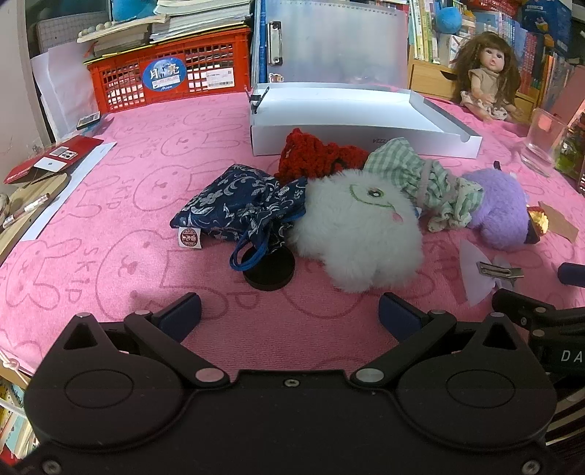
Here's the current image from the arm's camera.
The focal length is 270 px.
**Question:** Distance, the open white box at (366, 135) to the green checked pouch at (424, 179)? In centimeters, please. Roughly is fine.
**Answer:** It's about 11 centimeters.

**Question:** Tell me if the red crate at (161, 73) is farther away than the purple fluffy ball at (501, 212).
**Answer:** yep

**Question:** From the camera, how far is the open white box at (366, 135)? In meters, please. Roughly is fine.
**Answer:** 0.27 meters, roughly.

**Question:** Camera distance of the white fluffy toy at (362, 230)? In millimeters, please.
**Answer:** That's 149 millimeters.

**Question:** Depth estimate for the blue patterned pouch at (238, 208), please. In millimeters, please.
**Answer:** I'd estimate 167 millimeters.

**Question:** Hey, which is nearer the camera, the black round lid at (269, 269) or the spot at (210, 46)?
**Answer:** The black round lid at (269, 269) is closer to the camera.

